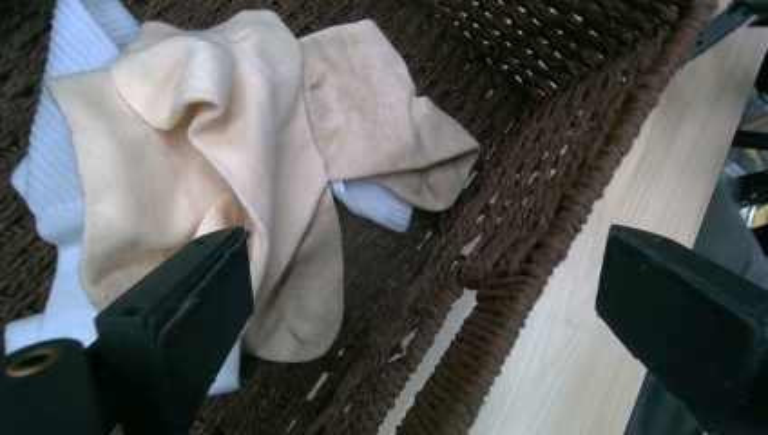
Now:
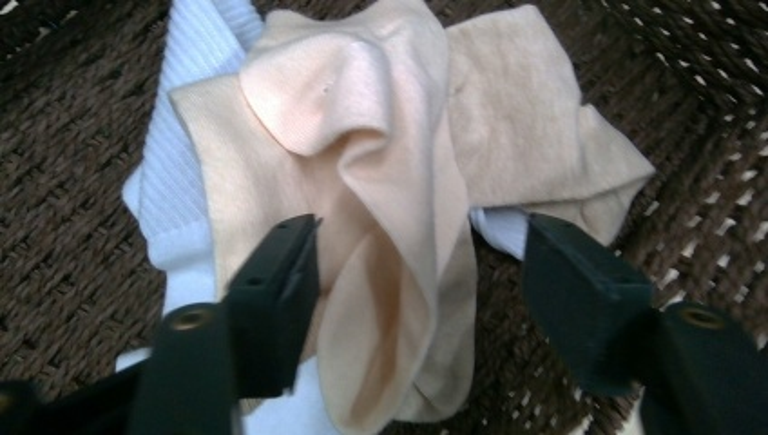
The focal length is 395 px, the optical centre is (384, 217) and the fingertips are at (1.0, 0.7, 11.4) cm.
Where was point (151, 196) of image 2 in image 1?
[37, 176]
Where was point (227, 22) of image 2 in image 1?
[107, 32]
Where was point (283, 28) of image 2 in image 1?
[151, 34]
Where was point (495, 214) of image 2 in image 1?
[355, 186]
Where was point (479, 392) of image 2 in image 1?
[352, 336]
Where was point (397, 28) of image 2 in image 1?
[247, 34]
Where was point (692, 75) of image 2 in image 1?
[513, 75]
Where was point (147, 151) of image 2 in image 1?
[32, 137]
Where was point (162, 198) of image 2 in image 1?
[48, 177]
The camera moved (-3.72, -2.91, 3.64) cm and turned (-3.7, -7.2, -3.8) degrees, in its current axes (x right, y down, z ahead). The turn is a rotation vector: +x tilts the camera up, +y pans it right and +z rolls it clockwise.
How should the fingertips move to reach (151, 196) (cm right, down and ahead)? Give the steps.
Match in image 1: (37, 176)
Lens distortion: small
Corrected for the turn = (37, 176) rotated by (3.7, 7.2, 3.8) degrees = (118, 136)
Shift in y = 136 − 196 = -60 px
Pixels from centre = 136 − 217 = -81 px
Depth = (focal length × move down − pixels from centre × move ahead) ÷ shift = (395 × (-2.91) − (-81) × 3.64) ÷ (-60) = (-1149.45 − (-294.84)) ÷ (-60) = -854.61 ÷ (-60) = 14.2 cm
Right of the camera = (x − centre x) × depth ÷ focal length = (151 − 384) × 14.2 ÷ 395 = -8.4 cm
Down from the camera = (y − centre y) × depth ÷ focal length = (196 − 217) × 14.2 ÷ 395 = -0.8 cm
Offset = (right, down, depth) − fingertips = (-8.4, -0.8, 14.2) − (1.0, 0.7, 11.4) = (-9.4, -1.5, 2.8) cm
Is that point where the fingertips would close? no
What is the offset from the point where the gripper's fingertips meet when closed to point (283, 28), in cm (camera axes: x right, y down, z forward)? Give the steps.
Match in image 1: (151, 34)
Lens distortion: small
Corrected for the turn = (151, 34) rotated by (3.7, 7.2, 3.8) degrees = (220, 1)
Shift in x = 220 − 283 = -63 px
Pixels from centre = 220 − 384 = -164 px
Depth = (focal length × move right − pixels from centre × move ahead) ÷ shift = (395 × (-3.72) − (-164) × 3.64) ÷ (-63) = (-1469.4 − (-596.96)) ÷ (-63) = -872.44 ÷ (-63) = 13.8 cm
Right of the camera = (x − centre x) × depth ÷ focal length = (283 − 384) × 13.8 ÷ 395 = -3.5 cm
Down from the camera = (y − centre y) × depth ÷ focal length = (28 − 217) × 13.8 ÷ 395 = -6.6 cm
Offset = (right, down, depth) − fingertips = (-3.5, -6.6, 13.8) − (1.0, 0.7, 11.4) = (-4.5, -7.3, 2.4) cm
Is that point where the fingertips would close? no
